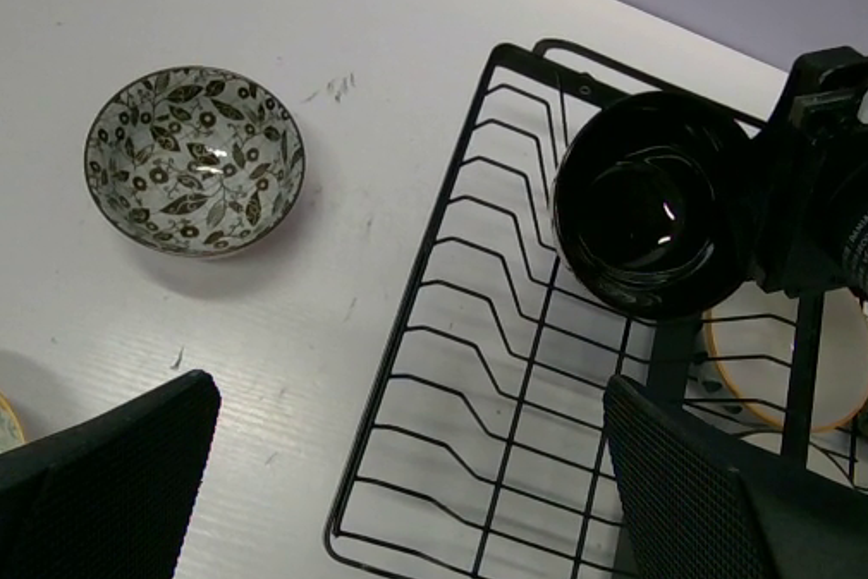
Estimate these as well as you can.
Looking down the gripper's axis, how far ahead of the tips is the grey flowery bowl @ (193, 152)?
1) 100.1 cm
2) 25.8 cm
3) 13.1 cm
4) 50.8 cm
2
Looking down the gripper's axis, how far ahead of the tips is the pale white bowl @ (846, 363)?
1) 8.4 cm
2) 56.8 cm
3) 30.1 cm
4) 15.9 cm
4
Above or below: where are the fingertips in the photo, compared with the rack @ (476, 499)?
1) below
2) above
2
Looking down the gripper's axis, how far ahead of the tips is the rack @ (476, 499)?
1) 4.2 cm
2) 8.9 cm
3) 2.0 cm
2
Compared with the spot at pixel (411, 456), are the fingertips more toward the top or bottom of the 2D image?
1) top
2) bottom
1
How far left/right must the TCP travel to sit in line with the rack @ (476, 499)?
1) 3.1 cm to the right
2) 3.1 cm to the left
1
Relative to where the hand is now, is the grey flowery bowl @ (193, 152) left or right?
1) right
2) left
2
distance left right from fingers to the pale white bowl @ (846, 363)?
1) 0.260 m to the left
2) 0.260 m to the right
2
